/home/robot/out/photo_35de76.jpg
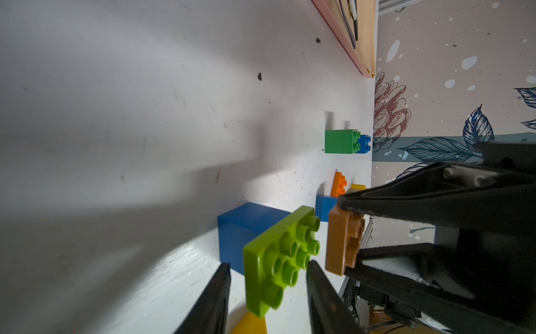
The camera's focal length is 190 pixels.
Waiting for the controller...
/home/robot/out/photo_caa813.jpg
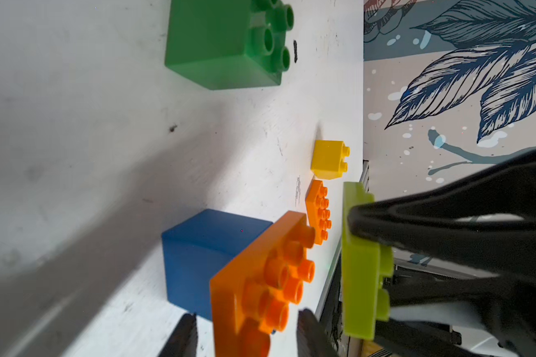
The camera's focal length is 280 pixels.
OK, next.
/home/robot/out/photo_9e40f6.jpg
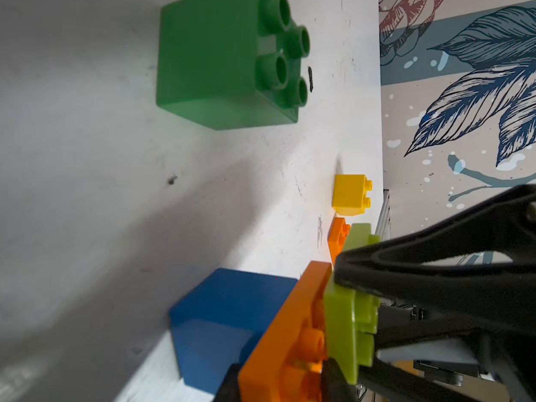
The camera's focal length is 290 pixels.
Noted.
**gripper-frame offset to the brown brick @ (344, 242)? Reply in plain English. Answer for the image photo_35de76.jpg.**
The fingertips will meet the brown brick @ (344, 242) after a gripper-frame move of 4.3 cm to the right, 0.4 cm up and 1.3 cm forward.

